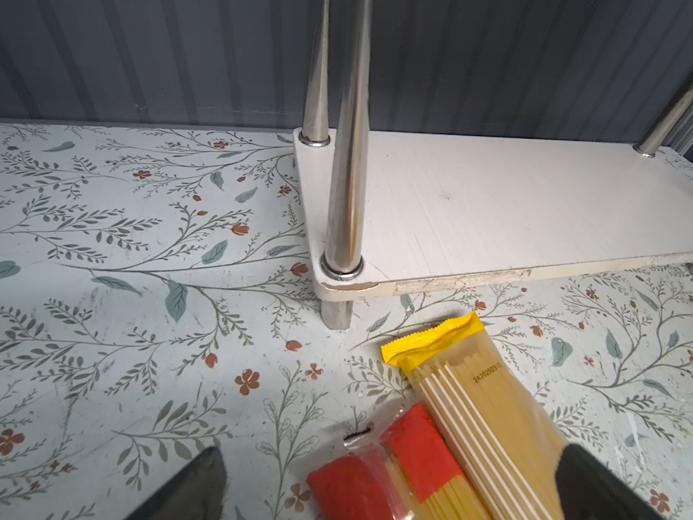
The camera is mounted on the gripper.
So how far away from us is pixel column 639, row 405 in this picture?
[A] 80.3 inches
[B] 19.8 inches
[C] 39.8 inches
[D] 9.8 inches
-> D
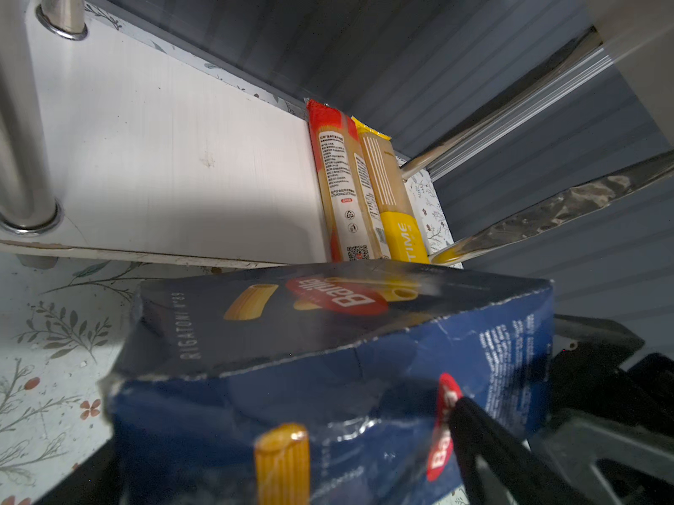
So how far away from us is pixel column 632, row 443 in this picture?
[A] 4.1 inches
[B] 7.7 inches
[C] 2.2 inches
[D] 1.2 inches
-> A
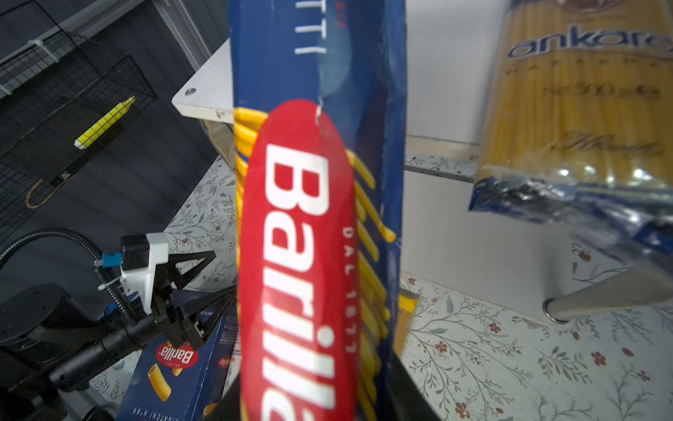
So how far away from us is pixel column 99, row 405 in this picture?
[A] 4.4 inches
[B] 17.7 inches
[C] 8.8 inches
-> B
